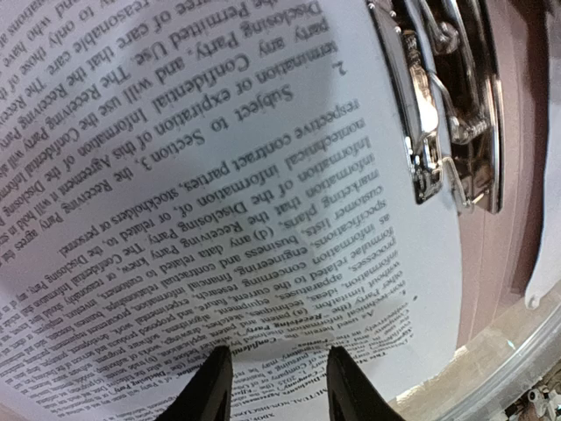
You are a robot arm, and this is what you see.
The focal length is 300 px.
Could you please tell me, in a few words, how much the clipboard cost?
Can't tell from the photo.
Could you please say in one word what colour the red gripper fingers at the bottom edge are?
Black
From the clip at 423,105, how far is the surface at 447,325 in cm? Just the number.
10.5
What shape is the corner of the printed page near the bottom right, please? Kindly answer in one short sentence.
The corner of the page is rounded.
